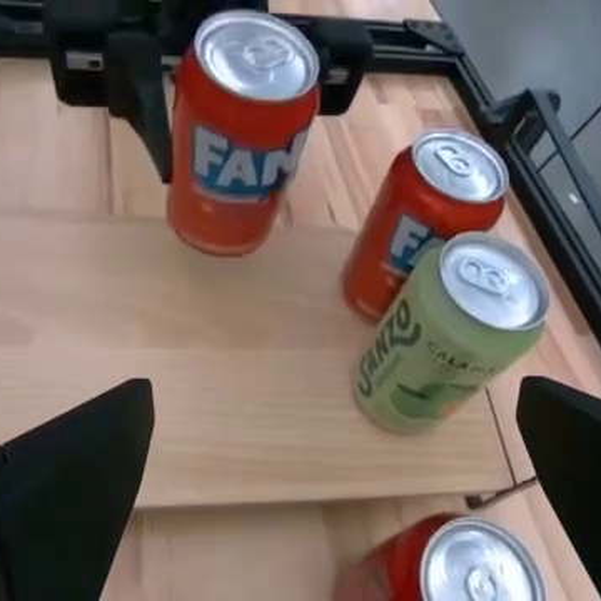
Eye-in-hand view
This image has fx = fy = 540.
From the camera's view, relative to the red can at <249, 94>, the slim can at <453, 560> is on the right.
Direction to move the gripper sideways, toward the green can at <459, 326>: right.
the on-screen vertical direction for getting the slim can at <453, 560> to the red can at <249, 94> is up
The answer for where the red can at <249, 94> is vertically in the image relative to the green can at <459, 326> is up.
